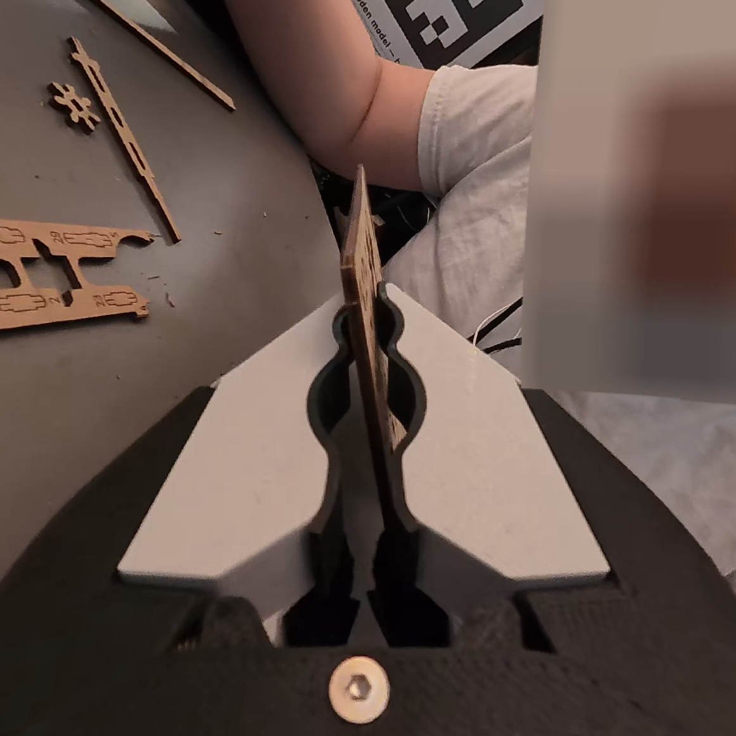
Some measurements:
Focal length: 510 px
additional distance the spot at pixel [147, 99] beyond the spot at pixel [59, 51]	0.04 meters
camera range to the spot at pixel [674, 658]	0.06 meters
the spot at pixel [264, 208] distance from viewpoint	0.28 meters
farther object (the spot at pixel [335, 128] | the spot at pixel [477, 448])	the spot at pixel [335, 128]
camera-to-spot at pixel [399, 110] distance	0.39 meters
